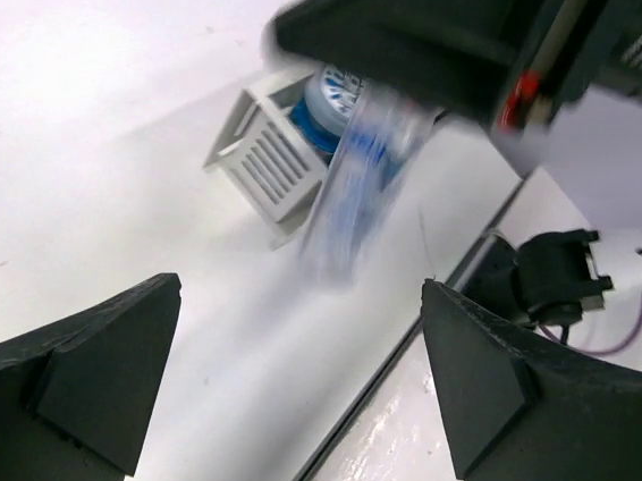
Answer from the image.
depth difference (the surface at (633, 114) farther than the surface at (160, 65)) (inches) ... 5.6
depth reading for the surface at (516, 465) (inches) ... 3.1
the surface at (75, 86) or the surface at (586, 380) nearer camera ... surface at (586, 380)
